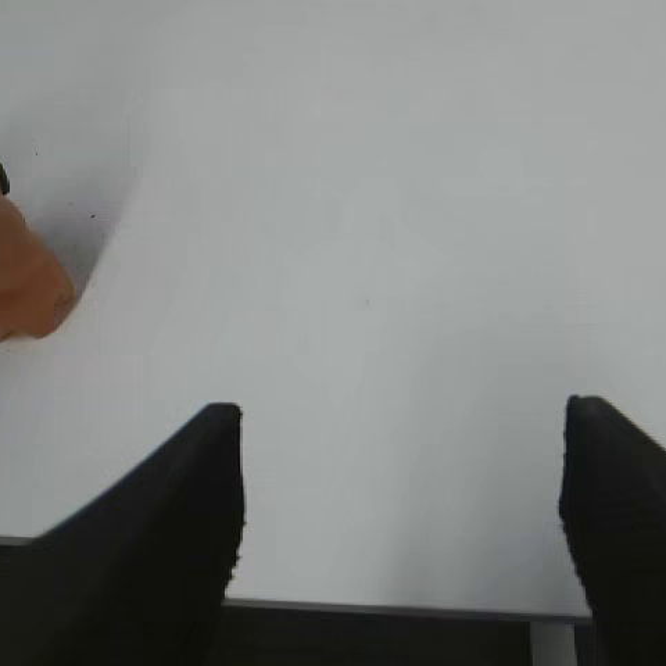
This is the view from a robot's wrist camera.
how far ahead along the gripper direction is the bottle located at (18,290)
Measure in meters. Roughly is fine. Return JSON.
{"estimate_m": 0.26}
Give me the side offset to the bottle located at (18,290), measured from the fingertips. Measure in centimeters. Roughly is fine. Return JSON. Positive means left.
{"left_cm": 21}
